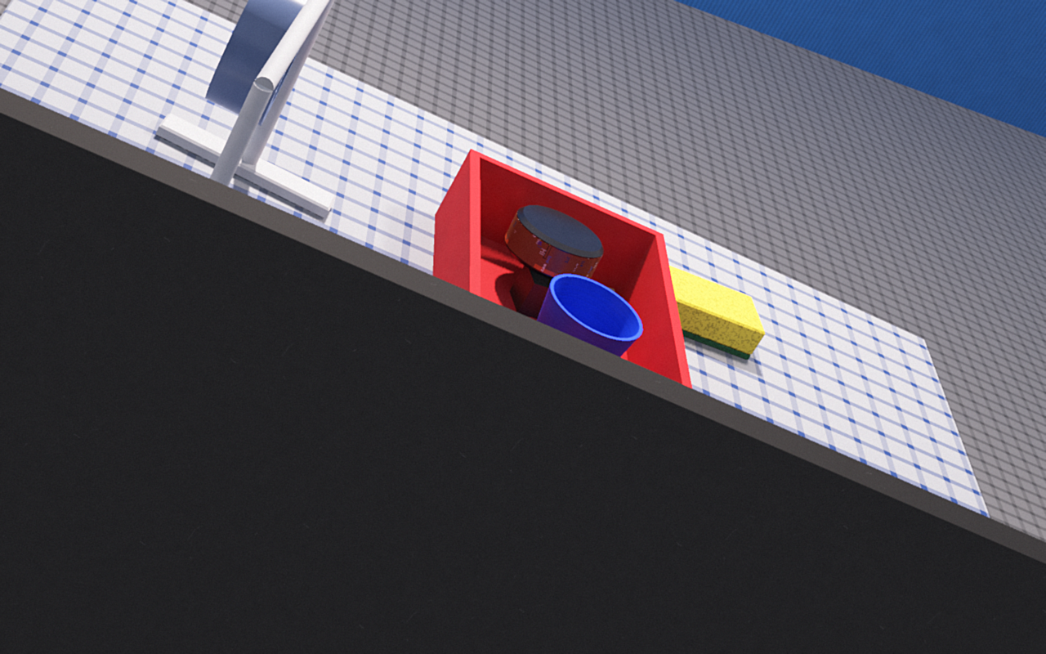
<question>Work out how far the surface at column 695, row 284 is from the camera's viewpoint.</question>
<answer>approximately 174 cm</answer>
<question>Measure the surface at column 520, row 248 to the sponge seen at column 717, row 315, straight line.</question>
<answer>approximately 23 cm</answer>
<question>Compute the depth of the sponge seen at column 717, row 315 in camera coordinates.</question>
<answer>approximately 171 cm</answer>
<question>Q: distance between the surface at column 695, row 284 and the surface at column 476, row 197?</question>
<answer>approximately 28 cm</answer>
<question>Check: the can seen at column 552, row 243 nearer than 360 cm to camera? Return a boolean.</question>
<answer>true</answer>
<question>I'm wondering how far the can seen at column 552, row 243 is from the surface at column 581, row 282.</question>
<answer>approximately 7 cm</answer>
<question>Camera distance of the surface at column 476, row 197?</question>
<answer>approximately 156 cm</answer>
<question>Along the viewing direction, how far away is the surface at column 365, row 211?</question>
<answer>approximately 161 cm</answer>
